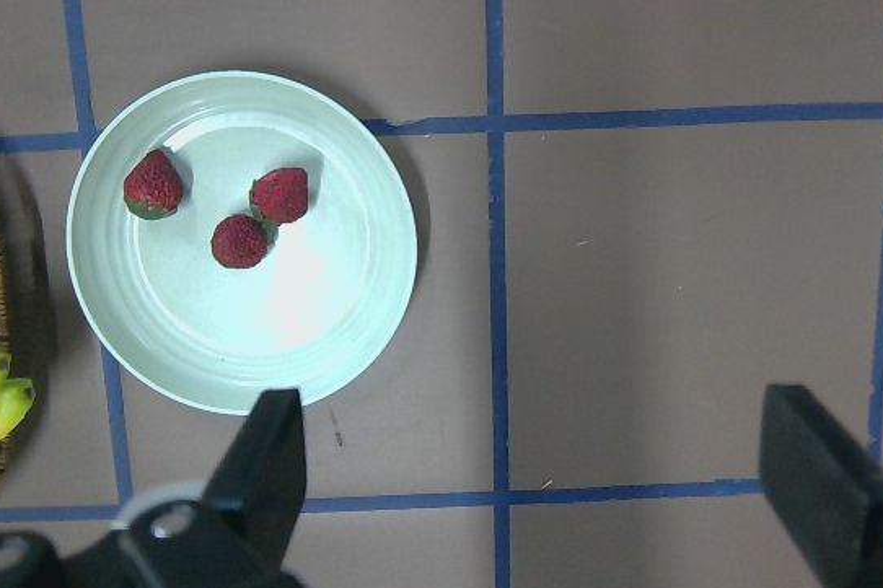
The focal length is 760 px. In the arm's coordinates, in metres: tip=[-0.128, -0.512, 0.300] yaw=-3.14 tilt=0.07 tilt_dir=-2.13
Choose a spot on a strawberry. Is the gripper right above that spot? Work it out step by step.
Strawberry: at (153, 188)
Going straight down, the gripper lands at: (487, 211)
Error right in the image ~ -0.186 m
Error up in the image ~ 0.021 m
Image right, in the arm's axes = (cos(yaw), sin(yaw)) = (cos(-3.14), sin(-3.14)) = (-1.000, -0.002)
Image up, in the arm's axes = (-sin(yaw), cos(yaw)) = (0.002, -1.000)
Move = error right * image right + error up * image up = -0.186 * (-1.000, -0.002) + 0.021 * (0.002, -1.000) = (0.186, -0.021) m
New position = tip + move = (-0.128, -0.512) + (0.186, -0.021) = (0.058, -0.533) m
Distance to move = sqrt(0.186**2 + (-0.021)**2) = 0.187 m
Lined up (within 0.02 m)? 0.187 >= 0.02, so no
